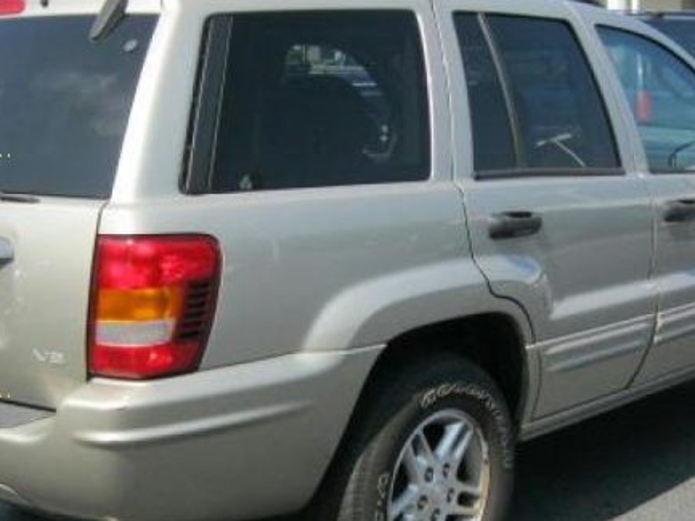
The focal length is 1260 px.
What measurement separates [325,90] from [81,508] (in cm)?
141

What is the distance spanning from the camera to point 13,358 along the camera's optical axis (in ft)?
11.0

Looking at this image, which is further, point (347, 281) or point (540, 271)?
point (540, 271)

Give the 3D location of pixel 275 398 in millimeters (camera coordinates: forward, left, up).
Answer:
(3360, 194, -370)

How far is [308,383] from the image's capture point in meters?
3.43

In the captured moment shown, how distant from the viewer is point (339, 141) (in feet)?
12.3

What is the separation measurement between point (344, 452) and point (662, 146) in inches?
84.0

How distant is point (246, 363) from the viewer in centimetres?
332

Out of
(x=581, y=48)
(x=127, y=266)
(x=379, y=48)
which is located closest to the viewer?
(x=127, y=266)

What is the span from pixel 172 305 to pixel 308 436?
1.90 feet

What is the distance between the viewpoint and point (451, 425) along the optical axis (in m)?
3.97

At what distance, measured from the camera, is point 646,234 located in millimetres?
4732

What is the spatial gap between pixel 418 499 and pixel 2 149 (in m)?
1.62

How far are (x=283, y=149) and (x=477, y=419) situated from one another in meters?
1.12

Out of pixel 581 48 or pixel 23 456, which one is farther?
pixel 581 48

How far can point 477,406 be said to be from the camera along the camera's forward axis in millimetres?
4012

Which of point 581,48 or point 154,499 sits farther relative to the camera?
point 581,48

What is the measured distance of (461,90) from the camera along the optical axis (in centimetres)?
408

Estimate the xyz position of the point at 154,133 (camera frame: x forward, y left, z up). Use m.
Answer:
(3.28, 0.50, 0.33)

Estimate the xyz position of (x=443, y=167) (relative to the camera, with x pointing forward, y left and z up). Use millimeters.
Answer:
(3949, -299, 289)

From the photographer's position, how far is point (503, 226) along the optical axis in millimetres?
4043

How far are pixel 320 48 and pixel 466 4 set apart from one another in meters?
0.71

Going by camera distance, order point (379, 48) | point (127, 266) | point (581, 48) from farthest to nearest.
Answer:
1. point (581, 48)
2. point (379, 48)
3. point (127, 266)
